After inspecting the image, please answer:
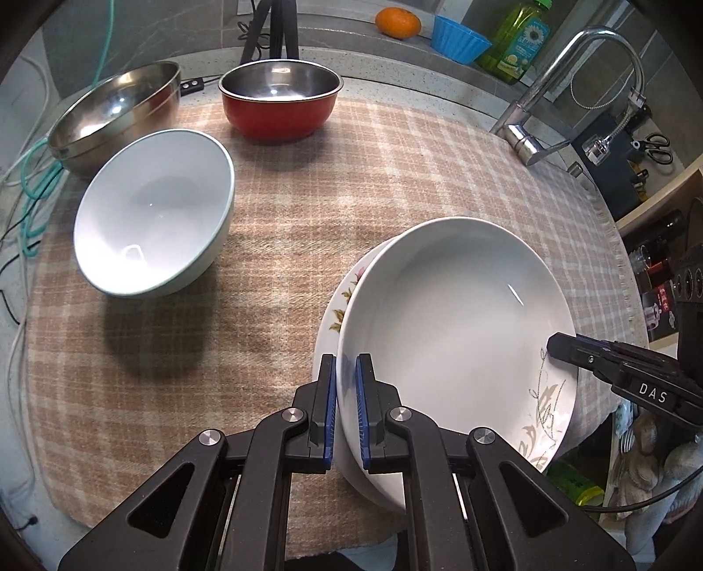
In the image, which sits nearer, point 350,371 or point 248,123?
point 350,371

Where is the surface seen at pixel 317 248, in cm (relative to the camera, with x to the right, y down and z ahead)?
(-2.1, -3.1, 19.3)

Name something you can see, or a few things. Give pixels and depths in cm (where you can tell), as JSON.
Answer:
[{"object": "white bowl", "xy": [154, 211], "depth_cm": 14.4}, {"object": "checked cloth", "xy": [286, 245], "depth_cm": 18.7}, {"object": "blue cup", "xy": [459, 39]}, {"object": "floral plate", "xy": [340, 302]}, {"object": "faucet", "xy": [541, 86]}, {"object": "steel bowl", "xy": [117, 112]}]

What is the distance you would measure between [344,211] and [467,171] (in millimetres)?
172

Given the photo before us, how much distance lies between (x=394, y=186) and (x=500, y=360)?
0.550ft

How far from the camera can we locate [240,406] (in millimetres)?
146

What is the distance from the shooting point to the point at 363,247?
0.200 meters

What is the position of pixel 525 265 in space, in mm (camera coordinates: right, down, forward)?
(127, -19, 161)

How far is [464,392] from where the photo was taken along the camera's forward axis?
15.1cm

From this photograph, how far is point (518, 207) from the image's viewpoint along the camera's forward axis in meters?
0.269

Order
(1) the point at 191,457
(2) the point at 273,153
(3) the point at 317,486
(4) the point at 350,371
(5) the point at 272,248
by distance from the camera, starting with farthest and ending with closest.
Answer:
(2) the point at 273,153 → (5) the point at 272,248 → (3) the point at 317,486 → (4) the point at 350,371 → (1) the point at 191,457

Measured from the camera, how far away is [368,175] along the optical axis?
0.736 feet

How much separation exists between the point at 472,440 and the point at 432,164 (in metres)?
0.265

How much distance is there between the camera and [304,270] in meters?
0.185

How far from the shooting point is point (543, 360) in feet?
0.523

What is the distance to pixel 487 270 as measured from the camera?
166 mm

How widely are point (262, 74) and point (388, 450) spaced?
310mm

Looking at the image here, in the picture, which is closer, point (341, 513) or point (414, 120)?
point (341, 513)
